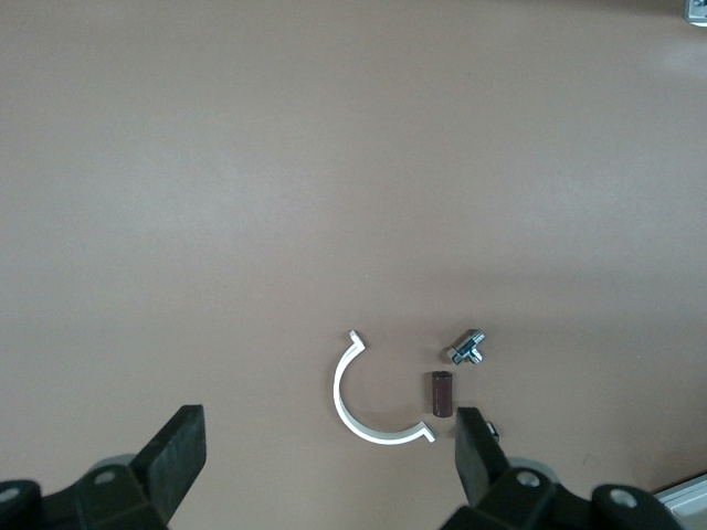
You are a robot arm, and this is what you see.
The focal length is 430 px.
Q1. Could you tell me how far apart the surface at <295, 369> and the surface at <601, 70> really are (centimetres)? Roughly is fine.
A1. 62 centimetres

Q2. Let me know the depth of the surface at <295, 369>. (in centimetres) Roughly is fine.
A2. 64 centimetres

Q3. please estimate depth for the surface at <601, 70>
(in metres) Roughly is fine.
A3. 0.60 metres

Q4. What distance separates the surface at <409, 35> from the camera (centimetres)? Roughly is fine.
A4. 60 centimetres

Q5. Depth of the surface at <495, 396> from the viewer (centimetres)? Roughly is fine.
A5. 64 centimetres

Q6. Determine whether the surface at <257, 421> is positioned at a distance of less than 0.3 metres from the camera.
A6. No

